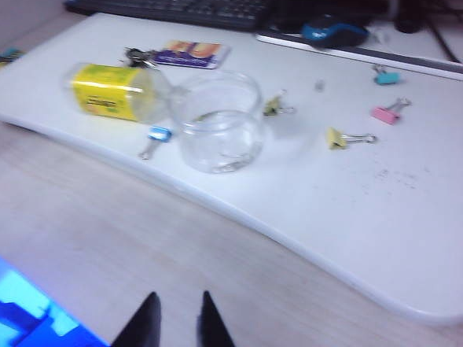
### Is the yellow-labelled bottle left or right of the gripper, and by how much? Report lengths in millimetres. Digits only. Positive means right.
-127

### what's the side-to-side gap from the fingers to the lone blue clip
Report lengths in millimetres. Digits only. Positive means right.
-67

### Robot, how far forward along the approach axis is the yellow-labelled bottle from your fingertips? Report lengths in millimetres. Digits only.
350

